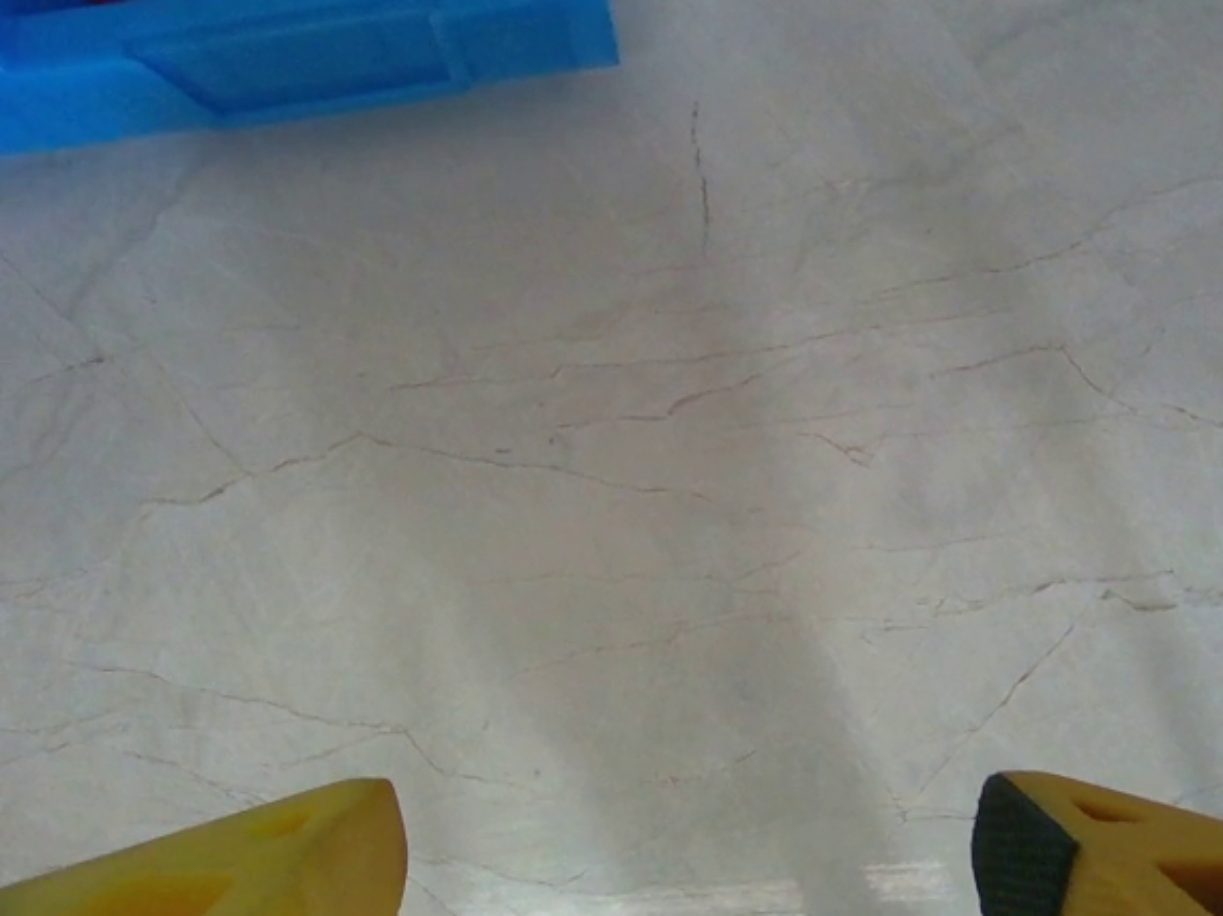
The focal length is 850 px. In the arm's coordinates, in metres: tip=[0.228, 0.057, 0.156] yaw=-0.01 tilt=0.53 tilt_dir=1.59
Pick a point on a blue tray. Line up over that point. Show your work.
Blue tray: pixel (217, 56)
Going straight down, the gripper lands at: (698, 668)
Offset right in the picture ≈ -0.115 m
Offset up in the picture ≈ 0.153 m
Picture right, in the arm's axes = (cos(yaw), sin(yaw)) = (cos(-0.01), sin(-0.01)) = (1.000, -0.010)
Picture up, in the arm's axes = (-sin(yaw), cos(yaw)) = (0.010, 1.000)
Move = offset right × picture right + offset up × picture up = -0.115 × (1.000, -0.010) + 0.153 × (0.010, 1.000) = (-0.113, 0.154) m
Goal = tip + move = (0.228, 0.057) + (-0.113, 0.154) = (0.115, 0.211) m
Length of the move = √((-0.113)² + 0.154²) = 0.191 m
Lined up before moving (within 0.02 m)? 0.191 ≥ 0.02, so no
